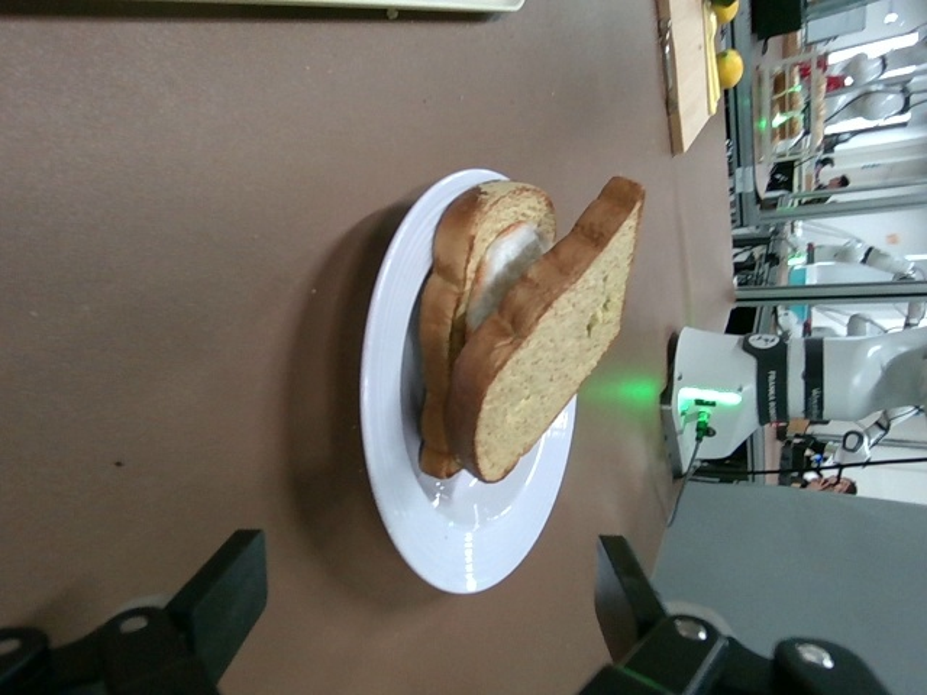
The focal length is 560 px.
what in-plane offset gets the end effector aligned with the slice at (x=526, y=361) in the wrist cam view
Measure in inches. Tell me briefly.
The move is 1.4 inches to the right and 2.0 inches up.
How far are the pincers' tips from the plate at (x=461, y=529)? Measure in inches. Tell me briefly.
About 5.0 inches straight-line.
Estimate depth: the slice at (x=526, y=361). Measure in inches. Tell me briefly.
I'd say 9.7 inches.
